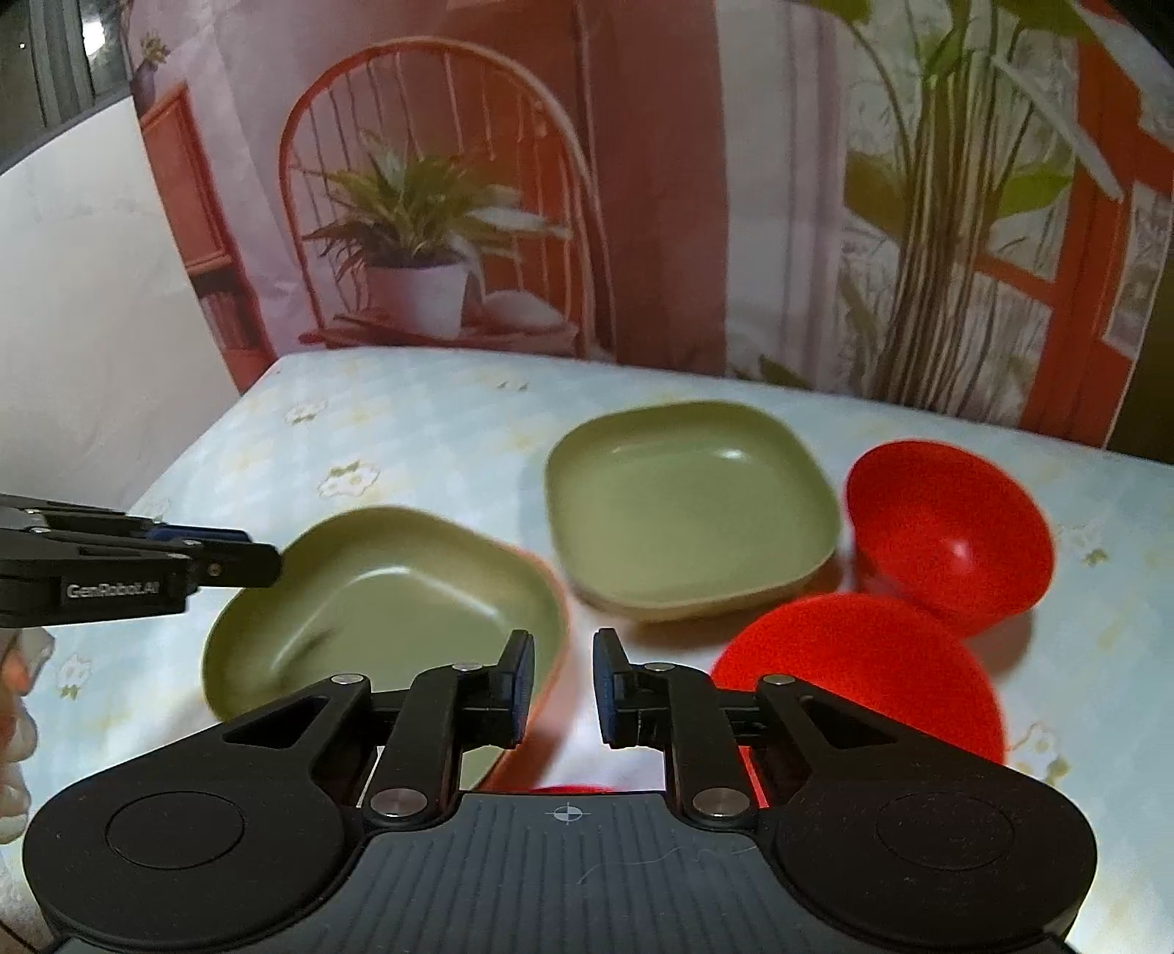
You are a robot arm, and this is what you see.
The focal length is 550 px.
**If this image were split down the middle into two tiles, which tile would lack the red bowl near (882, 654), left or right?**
Left

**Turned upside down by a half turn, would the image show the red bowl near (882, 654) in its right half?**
No

